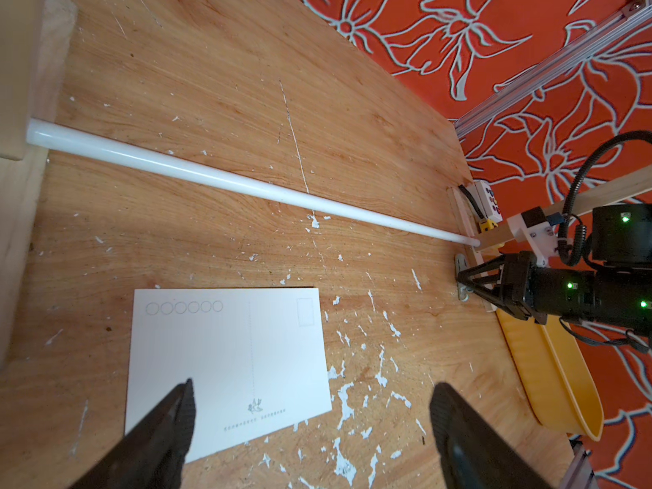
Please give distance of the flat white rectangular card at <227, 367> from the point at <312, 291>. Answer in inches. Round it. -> 4
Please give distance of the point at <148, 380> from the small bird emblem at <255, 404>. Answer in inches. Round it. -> 3
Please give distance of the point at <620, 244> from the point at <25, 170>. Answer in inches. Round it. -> 20
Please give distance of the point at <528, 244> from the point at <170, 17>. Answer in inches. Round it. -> 21
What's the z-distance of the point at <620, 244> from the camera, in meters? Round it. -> 0.31
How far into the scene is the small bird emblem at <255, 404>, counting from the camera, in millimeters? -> 196
